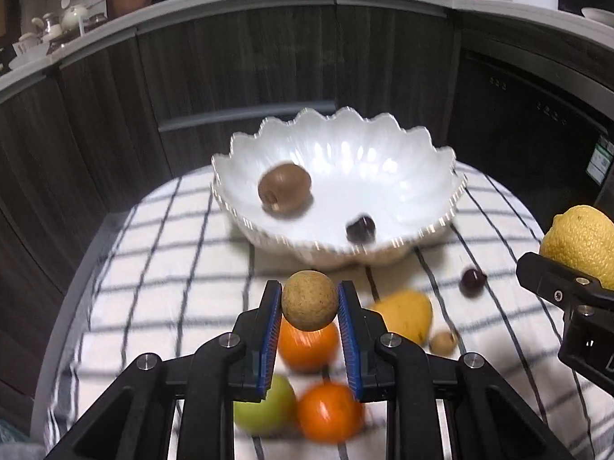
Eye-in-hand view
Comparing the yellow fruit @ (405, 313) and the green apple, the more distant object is the yellow fruit.
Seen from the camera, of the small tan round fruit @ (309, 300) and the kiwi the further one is the kiwi.
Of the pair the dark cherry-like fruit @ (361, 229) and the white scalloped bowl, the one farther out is the white scalloped bowl.
